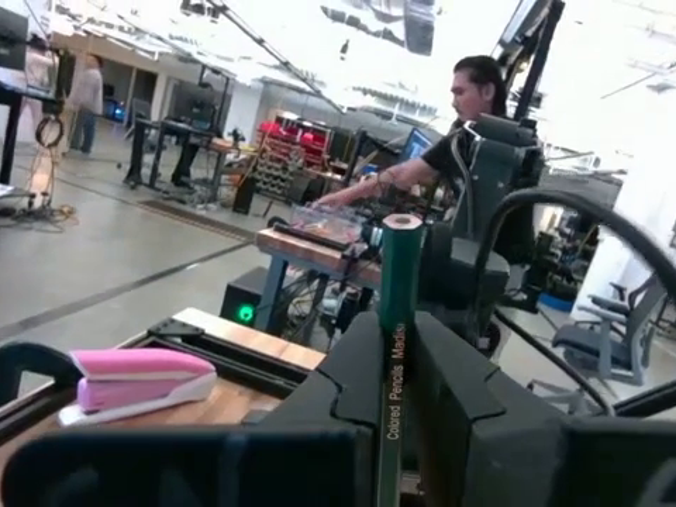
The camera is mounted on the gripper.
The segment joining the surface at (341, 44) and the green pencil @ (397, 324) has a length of 5.3m.
